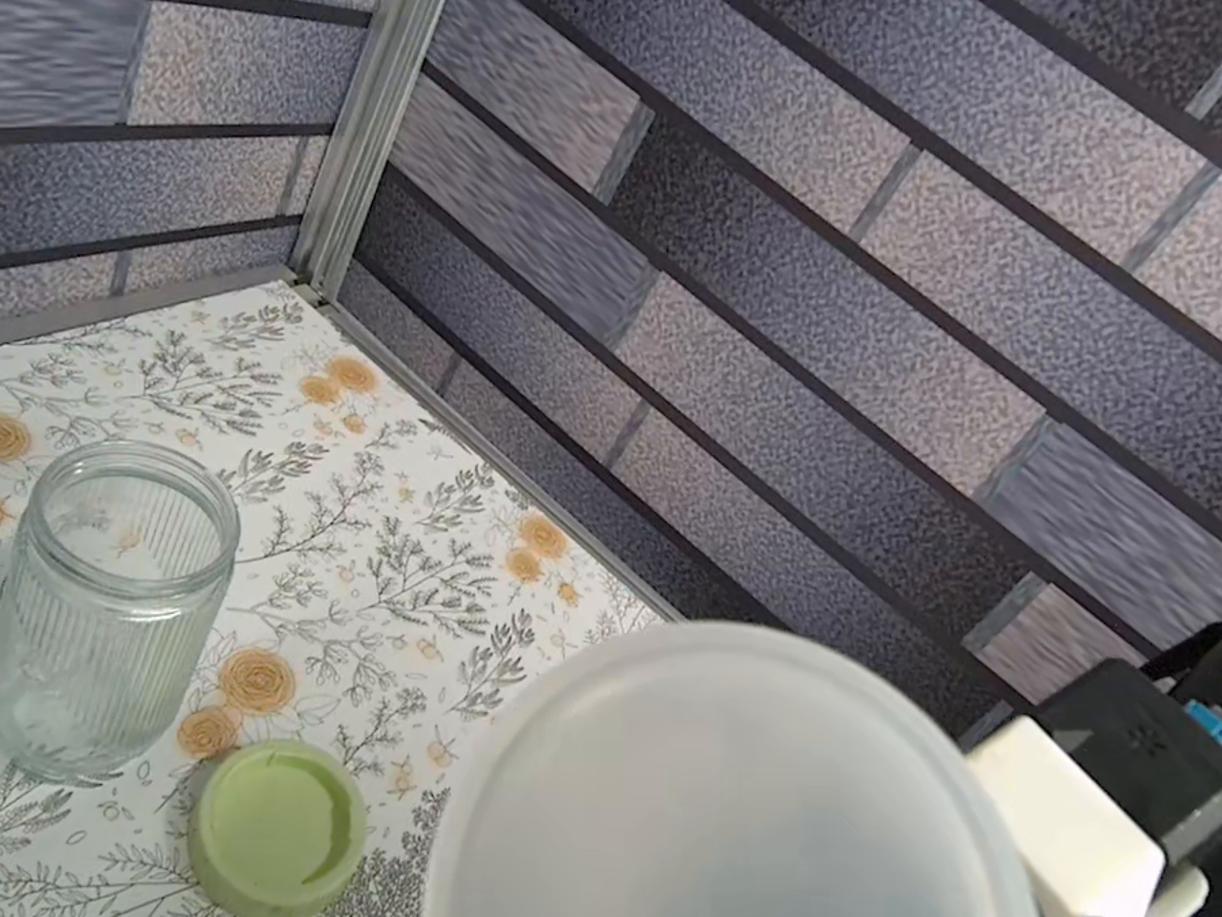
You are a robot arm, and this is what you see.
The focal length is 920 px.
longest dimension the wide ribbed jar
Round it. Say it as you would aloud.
fourteen centimetres

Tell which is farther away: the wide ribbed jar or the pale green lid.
the pale green lid

